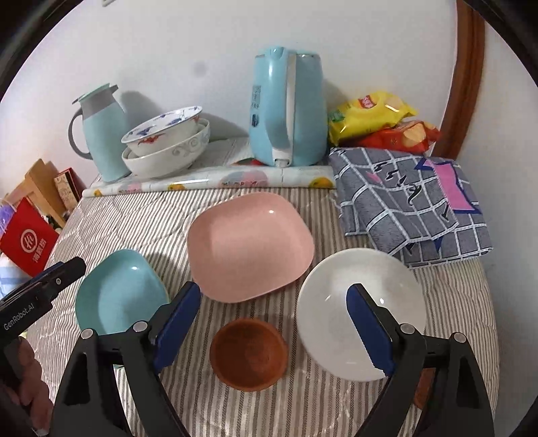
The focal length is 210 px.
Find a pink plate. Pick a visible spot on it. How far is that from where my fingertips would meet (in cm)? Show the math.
Where the fingertips would meet: pixel (275, 286), depth: about 12.9 cm
Pink plate: pixel (251, 244), depth: about 26.7 cm
Forward = object depth - fingertip depth = 26.7 - 12.9 = 13.8 cm
Right of the fingertips: about -2.9 cm
Down from the fingertips: about -1.6 cm
Distance = sqrt(forward^2 + right^2 + down^2) = sqrt(13.8^2 + (-2.9)^2 + (-1.6)^2) = 14.2 cm
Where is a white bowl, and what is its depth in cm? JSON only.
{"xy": [174, 158], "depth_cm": 31.0}
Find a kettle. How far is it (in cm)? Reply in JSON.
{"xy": [294, 134], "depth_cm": 29.4}
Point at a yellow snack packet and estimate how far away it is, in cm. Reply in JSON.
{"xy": [382, 110], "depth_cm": 29.2}
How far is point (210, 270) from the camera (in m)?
0.245
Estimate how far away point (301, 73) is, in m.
0.234
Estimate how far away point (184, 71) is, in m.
0.326
